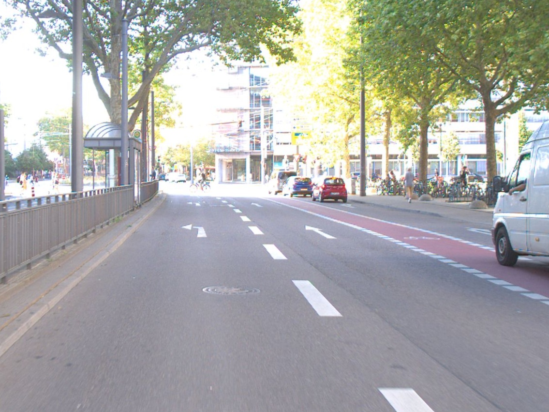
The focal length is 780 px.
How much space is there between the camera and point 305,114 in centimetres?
6785

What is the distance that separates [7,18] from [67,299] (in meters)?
34.5

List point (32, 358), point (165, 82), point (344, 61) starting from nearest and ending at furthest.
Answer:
point (32, 358) < point (344, 61) < point (165, 82)

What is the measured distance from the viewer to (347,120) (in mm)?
71709

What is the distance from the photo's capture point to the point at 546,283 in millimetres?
12115

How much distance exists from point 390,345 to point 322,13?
5340 centimetres

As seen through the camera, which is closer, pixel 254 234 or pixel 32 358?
pixel 32 358

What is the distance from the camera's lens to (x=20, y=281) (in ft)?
31.6

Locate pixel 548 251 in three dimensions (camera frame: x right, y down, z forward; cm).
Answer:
(439, 69, 1297)

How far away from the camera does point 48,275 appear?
36.1 ft

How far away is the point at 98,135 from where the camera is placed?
31.2 m

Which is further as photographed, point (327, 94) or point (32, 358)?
point (327, 94)

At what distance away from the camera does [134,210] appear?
2883 cm

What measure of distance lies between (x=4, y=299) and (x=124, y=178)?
63.8 feet

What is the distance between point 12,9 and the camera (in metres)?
39.1

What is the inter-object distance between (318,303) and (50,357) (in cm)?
394

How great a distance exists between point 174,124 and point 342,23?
45.4ft

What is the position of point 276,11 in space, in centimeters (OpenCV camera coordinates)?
(13, -990, 4149)

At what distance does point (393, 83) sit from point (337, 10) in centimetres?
1681

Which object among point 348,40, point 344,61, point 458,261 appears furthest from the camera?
point 348,40

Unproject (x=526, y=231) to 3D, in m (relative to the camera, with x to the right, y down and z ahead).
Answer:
(4.30, 0.41, 13.74)

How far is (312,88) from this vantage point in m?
57.6

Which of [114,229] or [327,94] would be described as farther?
[327,94]
